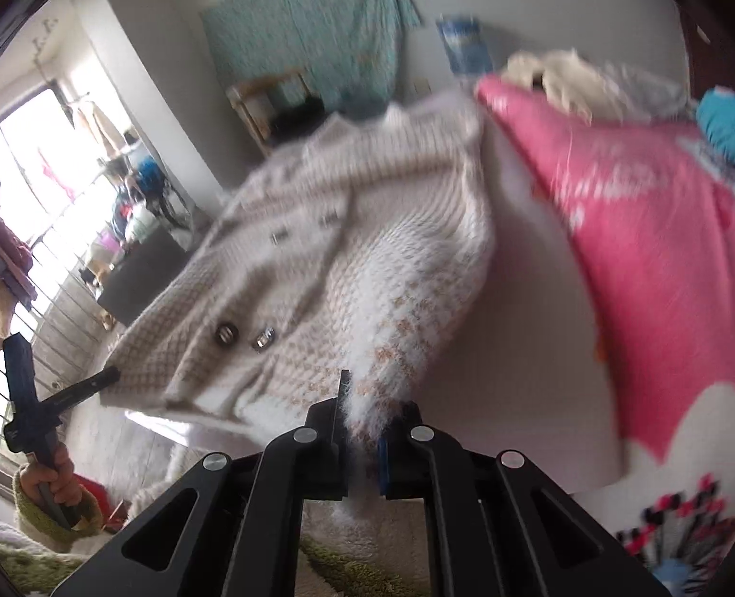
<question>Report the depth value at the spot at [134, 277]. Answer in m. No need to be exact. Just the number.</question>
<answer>1.18</answer>
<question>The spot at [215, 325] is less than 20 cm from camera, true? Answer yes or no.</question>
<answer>no</answer>
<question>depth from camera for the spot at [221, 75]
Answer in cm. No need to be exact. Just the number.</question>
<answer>141</answer>
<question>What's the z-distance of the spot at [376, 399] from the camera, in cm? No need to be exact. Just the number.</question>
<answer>9</answer>
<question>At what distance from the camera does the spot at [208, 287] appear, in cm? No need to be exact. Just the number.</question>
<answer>37</answer>
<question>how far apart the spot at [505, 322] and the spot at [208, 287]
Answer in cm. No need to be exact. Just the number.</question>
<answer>37</answer>
